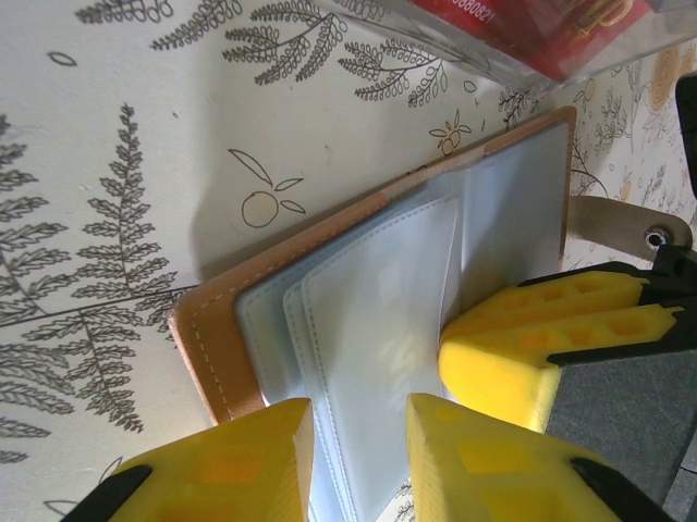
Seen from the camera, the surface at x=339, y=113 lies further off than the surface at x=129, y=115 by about 2.7 centimetres.
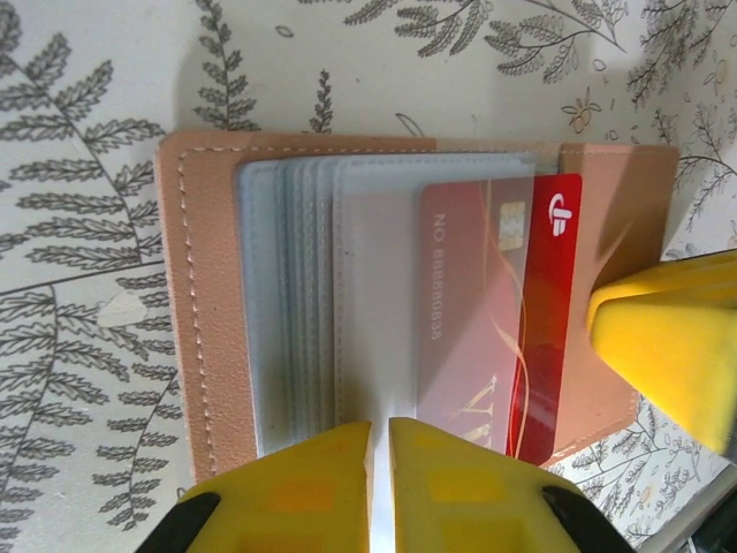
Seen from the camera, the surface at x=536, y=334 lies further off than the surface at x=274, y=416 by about 3.3 centimetres.
